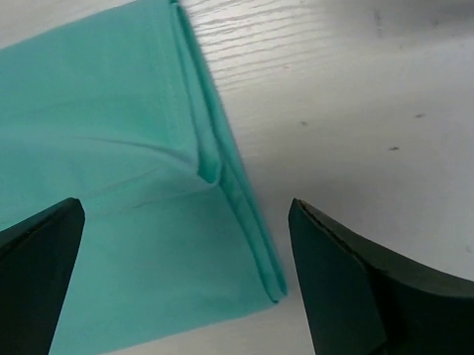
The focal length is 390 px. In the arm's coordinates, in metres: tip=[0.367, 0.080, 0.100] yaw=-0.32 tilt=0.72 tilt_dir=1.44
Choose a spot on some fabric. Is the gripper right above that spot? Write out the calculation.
Fabric: at (98, 111)
Going straight down, the gripper lands at: (215, 168)
Offset right in the image ≈ -0.072 m
Offset up in the image ≈ 0.034 m
Image right, in the arm's axes = (cos(yaw), sin(yaw)) = (cos(-0.32), sin(-0.32)) = (0.949, -0.315)
Image up, in the arm's axes = (-sin(yaw), cos(yaw)) = (0.315, 0.949)
Move = offset right × image right + offset up × image up = -0.072 × (0.949, -0.315) + 0.034 × (0.315, 0.949) = (-0.058, 0.055) m
New position = tip + move = (0.367, 0.080) + (-0.058, 0.055) = (0.309, 0.135) m
Length of the move = √((-0.058)² + 0.055²) = 0.080 m
Lined up (within 0.02 m)? 0.080 ≥ 0.02, so no
